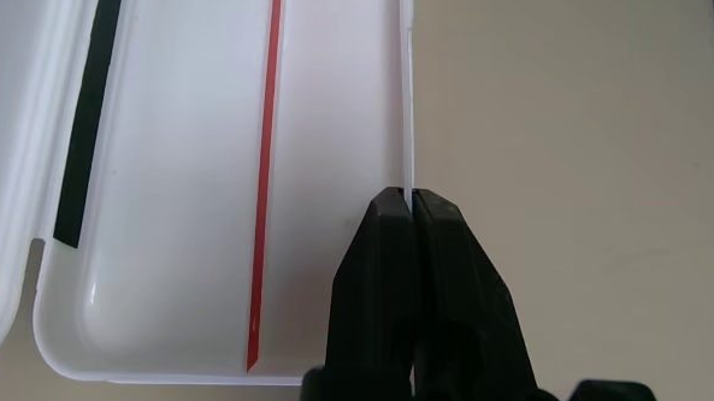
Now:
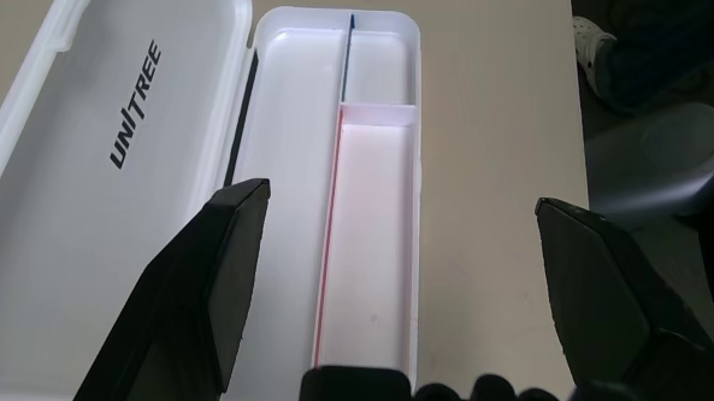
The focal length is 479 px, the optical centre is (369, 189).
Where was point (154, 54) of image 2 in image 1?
out of view
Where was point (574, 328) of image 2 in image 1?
on the gripper
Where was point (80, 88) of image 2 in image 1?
out of view
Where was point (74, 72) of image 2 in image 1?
out of view
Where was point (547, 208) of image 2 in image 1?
on the gripper
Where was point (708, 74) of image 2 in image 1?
out of view
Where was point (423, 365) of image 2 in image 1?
hidden
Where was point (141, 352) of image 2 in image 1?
on the gripper
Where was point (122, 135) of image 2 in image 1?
out of view
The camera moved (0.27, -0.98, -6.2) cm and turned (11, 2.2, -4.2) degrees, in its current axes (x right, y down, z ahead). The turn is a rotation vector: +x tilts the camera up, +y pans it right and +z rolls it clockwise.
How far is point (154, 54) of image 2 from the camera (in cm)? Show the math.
Match in image 1: out of view, so can't triangulate
Estimated depth ≈ 18.5 cm
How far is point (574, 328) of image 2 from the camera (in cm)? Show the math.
Match in image 1: it moves with the camera, so can't triangulate
Estimated depth ≈ 9.8 cm
